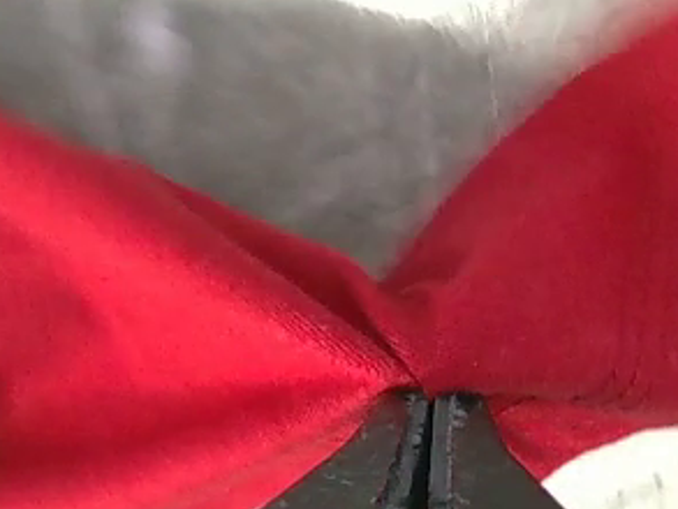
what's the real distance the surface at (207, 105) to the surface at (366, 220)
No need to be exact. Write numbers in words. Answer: Two inches.
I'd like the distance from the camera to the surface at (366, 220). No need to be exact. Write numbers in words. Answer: Ten inches.
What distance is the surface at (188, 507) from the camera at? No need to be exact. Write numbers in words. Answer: Ten inches.
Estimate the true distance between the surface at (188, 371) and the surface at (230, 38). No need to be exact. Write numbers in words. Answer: Three inches.
